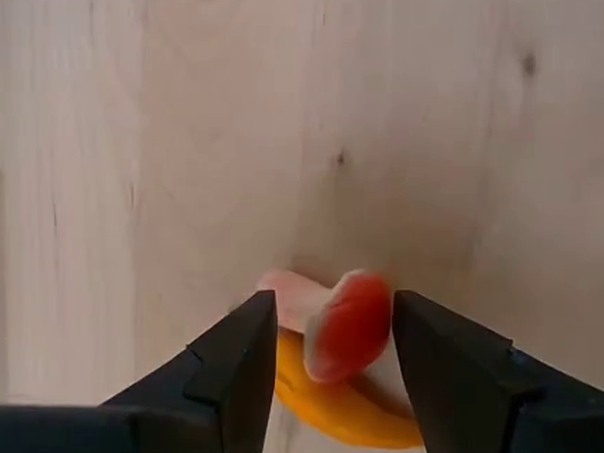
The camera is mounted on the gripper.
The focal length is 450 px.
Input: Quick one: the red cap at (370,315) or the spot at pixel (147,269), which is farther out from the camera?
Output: The spot at pixel (147,269)
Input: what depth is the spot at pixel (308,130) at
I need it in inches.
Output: 4.8 inches
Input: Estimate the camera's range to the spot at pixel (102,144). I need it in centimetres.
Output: 13.2 centimetres
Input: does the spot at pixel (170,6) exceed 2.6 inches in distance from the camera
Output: Yes
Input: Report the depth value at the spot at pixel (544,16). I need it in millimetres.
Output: 108 millimetres
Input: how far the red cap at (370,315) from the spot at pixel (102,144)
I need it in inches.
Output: 3.6 inches
